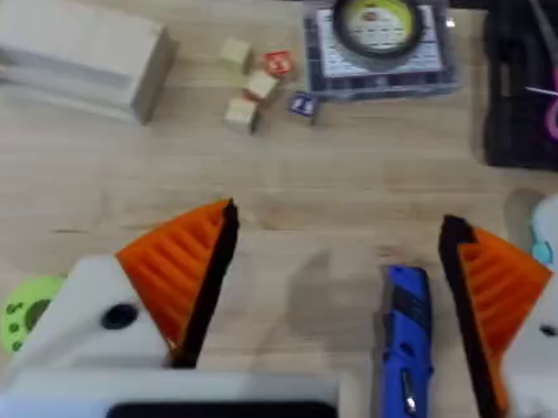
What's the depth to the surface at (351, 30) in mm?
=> Approx. 558 millimeters.
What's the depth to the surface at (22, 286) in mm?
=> Approx. 521 millimeters.
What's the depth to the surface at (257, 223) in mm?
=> Approx. 553 millimeters.
